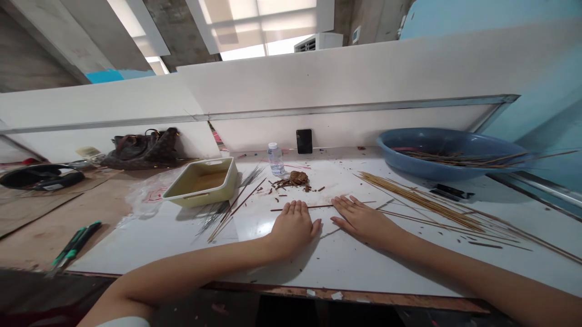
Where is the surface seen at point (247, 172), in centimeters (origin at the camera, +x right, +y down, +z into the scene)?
(-18.9, 5.5, 65.3)

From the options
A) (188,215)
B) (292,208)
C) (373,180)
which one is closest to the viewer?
(292,208)

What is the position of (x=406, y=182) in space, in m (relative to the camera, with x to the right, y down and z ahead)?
(0.423, 0.092, 0.502)

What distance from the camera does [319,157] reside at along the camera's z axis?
710 millimetres

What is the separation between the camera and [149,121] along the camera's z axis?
2.320 feet

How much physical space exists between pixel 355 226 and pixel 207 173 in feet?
1.999

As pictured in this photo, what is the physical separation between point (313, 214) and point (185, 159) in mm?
907

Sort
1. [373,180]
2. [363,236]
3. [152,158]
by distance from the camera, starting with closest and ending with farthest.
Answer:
[363,236] < [373,180] < [152,158]

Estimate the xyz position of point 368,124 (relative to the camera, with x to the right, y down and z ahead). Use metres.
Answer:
(0.371, -0.236, 0.647)

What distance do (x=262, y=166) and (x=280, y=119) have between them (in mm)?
301

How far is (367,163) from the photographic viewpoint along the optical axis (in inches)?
24.94

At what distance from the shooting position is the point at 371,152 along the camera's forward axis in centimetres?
71.1

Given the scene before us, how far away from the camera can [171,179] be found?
1.772ft

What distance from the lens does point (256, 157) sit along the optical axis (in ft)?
2.563

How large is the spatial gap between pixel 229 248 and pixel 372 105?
76.1cm

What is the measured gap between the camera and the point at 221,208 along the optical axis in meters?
0.460

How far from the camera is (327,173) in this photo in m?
0.575

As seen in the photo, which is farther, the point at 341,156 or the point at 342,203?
the point at 341,156

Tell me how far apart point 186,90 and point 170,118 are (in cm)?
21.1

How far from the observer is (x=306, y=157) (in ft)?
2.352

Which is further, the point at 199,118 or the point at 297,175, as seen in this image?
the point at 199,118

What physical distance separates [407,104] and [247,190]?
2.519 ft

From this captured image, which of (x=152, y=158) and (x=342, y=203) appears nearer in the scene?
(x=342, y=203)
